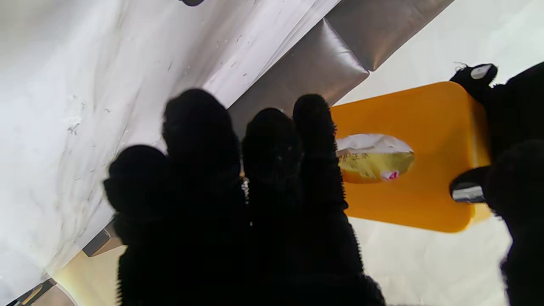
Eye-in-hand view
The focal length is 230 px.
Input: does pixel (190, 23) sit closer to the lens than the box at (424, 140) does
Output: no
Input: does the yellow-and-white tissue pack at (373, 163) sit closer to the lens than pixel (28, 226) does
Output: yes
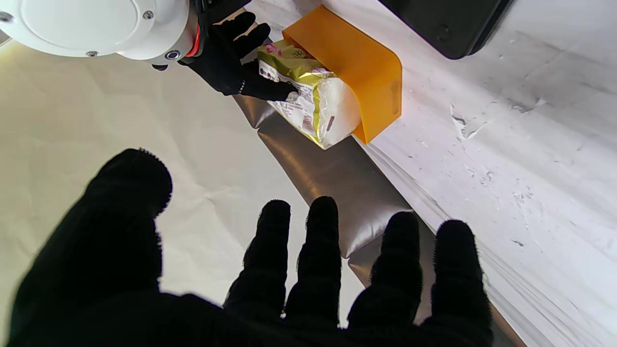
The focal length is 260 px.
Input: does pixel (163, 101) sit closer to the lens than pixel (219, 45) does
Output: no
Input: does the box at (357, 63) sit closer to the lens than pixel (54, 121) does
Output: yes
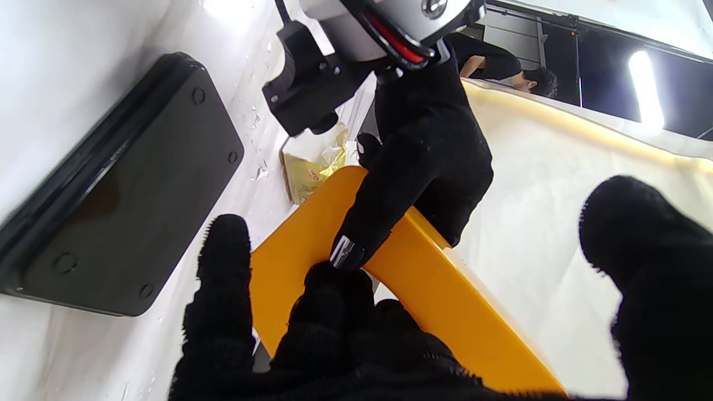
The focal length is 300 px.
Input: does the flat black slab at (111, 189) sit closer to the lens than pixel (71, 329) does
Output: yes
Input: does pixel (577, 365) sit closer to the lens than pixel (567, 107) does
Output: yes
